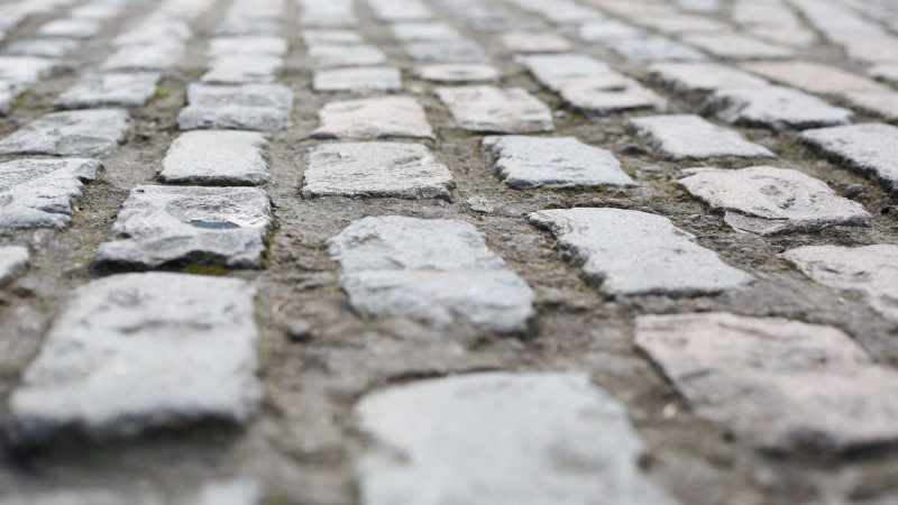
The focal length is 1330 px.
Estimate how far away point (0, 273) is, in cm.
74.7
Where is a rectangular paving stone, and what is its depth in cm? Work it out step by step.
Pixel: (140, 360)
Opposite edges: (10, 401), (255, 324)
Apparent size = √((255 - 10)² + (401 - 324)²) = 257 px
Actual size ≈ 12.5 cm
Distance from the camera = focal length · actual size / apparent size = 1330 · 12.5 / 257 = 64.7 cm
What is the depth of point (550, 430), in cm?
60.7
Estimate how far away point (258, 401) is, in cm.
62.9
